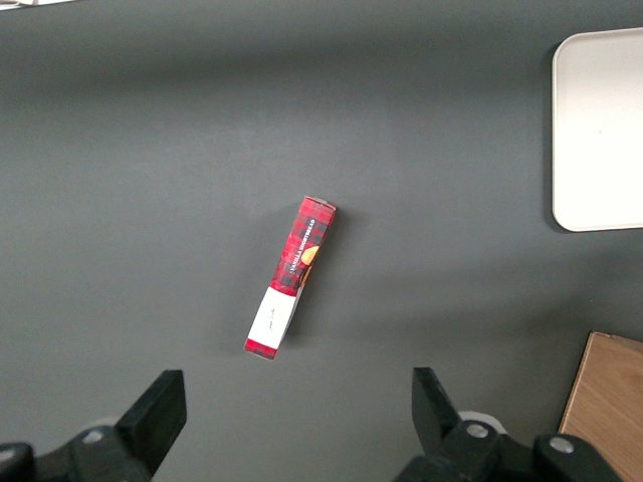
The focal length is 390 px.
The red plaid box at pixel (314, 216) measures 40 mm across.
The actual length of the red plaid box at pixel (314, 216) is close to 212 mm.
